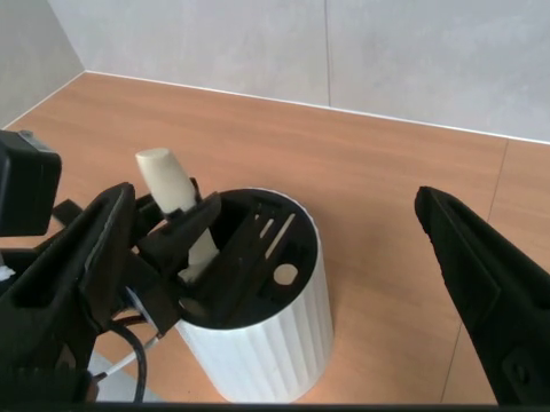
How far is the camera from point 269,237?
34.0 centimetres

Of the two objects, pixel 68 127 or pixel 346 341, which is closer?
pixel 346 341

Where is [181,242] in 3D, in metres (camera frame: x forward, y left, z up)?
(0.297, 0.076, -0.029)

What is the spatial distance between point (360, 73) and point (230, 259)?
0.493 metres

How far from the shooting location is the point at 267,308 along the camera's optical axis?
303 mm

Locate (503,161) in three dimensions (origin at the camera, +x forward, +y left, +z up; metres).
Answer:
(0.613, -0.359, 0.070)

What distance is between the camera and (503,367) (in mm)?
87

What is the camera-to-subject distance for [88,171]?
2.698 feet

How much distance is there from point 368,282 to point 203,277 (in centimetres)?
27.4

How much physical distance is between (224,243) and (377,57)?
0.462 m

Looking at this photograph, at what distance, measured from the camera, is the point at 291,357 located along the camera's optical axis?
34.1 centimetres

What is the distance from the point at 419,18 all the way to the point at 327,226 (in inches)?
13.49

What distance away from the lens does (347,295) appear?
510mm

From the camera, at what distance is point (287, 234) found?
0.342 m

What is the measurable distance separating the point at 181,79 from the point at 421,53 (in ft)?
1.861

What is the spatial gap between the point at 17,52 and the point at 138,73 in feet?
0.978

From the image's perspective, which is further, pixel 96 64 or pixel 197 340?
pixel 96 64

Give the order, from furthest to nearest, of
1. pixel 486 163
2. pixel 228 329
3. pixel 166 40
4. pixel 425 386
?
pixel 166 40 → pixel 486 163 → pixel 425 386 → pixel 228 329

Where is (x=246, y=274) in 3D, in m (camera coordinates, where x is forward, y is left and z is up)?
(0.319, 0.025, -0.058)

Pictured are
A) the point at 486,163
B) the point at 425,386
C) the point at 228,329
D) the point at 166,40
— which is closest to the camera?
the point at 228,329

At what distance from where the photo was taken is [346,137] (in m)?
0.719

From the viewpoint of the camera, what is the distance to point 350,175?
67.3 centimetres

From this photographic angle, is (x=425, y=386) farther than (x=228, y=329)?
Yes
